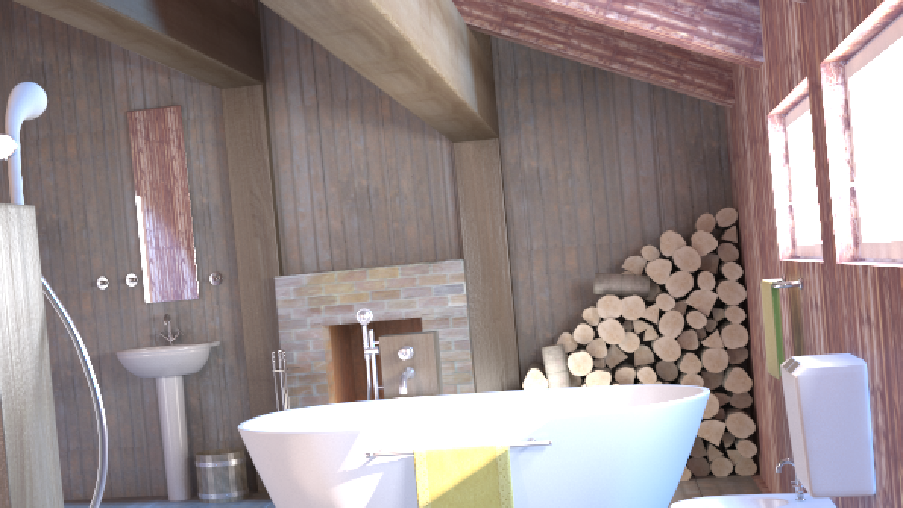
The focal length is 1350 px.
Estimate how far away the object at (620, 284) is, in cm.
734.2
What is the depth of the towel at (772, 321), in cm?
504.3
